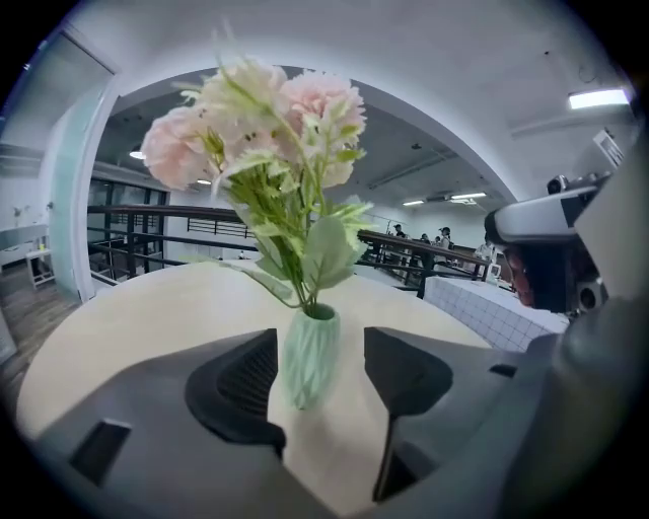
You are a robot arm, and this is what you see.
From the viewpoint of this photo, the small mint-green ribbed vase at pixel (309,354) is 11.4cm away.
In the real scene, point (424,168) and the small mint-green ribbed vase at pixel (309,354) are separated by 527.9cm, point to point.
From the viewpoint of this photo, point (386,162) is 387.2cm away.
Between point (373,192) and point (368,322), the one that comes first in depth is point (368,322).
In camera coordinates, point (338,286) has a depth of 56.1cm.
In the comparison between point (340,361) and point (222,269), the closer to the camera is point (340,361).
